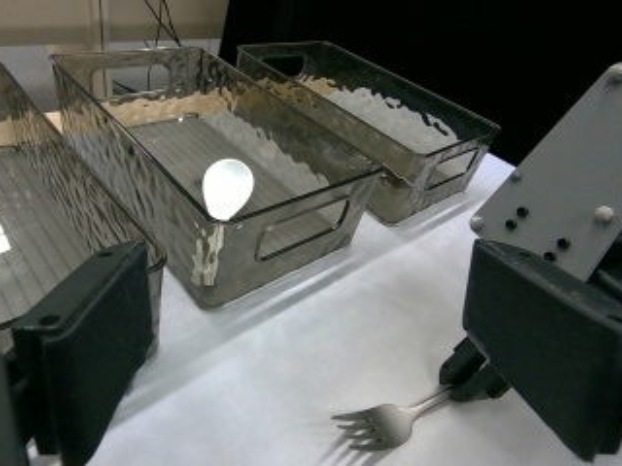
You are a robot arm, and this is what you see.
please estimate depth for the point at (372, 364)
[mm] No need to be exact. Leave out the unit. 273
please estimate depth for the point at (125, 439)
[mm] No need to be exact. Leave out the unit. 199
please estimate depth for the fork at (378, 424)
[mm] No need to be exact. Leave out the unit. 238
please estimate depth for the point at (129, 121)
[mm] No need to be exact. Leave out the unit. 424
